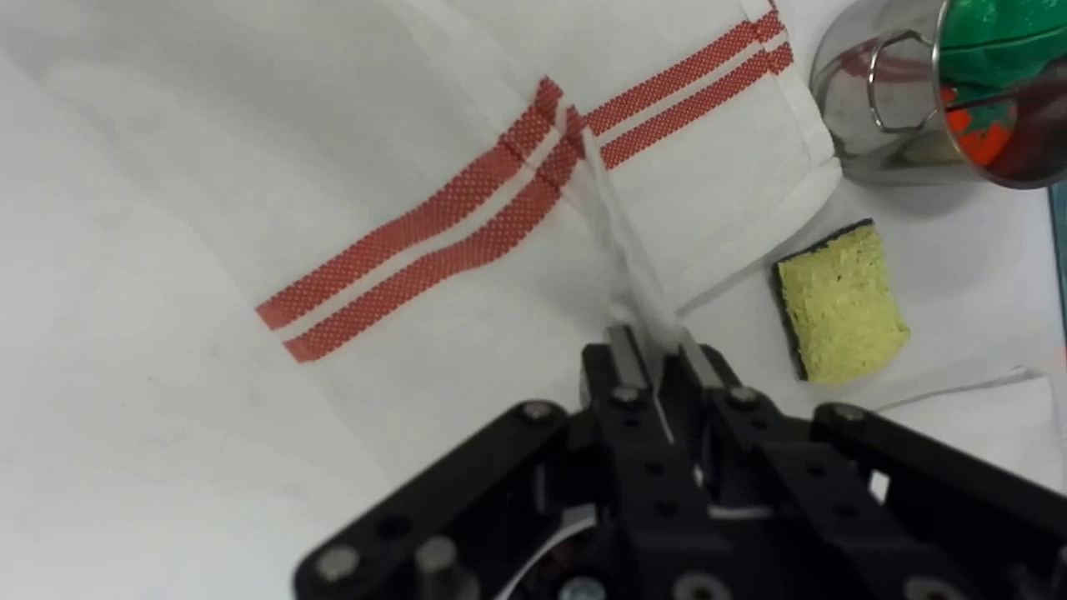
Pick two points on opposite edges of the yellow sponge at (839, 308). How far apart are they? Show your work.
Actual size ≈ 6.9 cm
Opposite edges: (819, 241), (861, 377)
Size in pixels = √((861 − 819)² + (377 − 241)²) = 142 px
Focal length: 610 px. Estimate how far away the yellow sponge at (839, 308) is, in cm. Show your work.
Distance = focal length × actual size ÷ size in pixels = 610 × 6.9 ÷ 142 = 29.6 cm
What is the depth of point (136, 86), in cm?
21.1
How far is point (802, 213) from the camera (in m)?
0.282
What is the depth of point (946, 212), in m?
0.312
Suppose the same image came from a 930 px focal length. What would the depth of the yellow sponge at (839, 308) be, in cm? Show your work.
Distance = focal length × actual size ÷ size in pixels = 930 × 6.9 ÷ 142 = 45.2 cm
